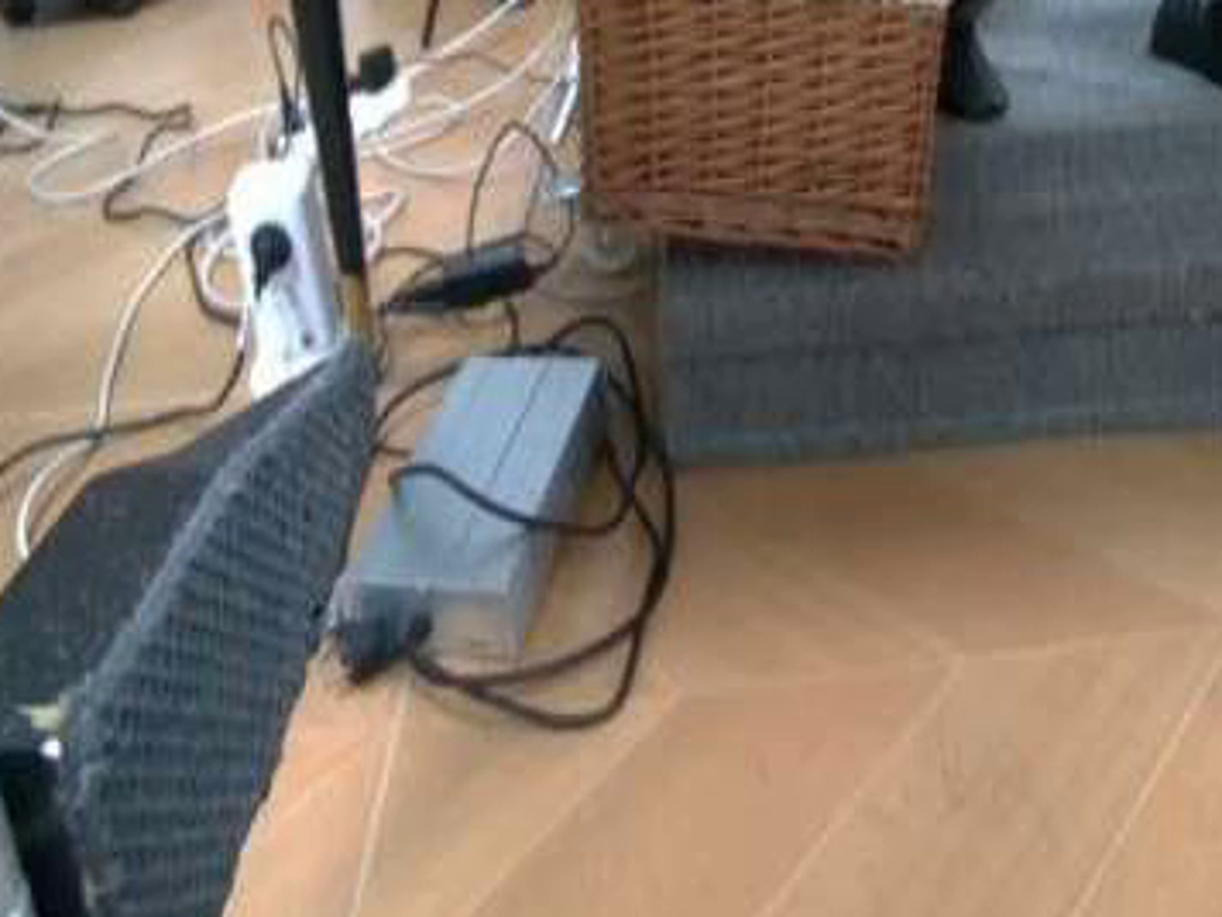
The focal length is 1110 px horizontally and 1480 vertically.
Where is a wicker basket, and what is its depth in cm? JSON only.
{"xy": [756, 91], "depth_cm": 88.2}
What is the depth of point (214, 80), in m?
1.80
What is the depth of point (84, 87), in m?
1.84
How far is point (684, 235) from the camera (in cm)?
95.5
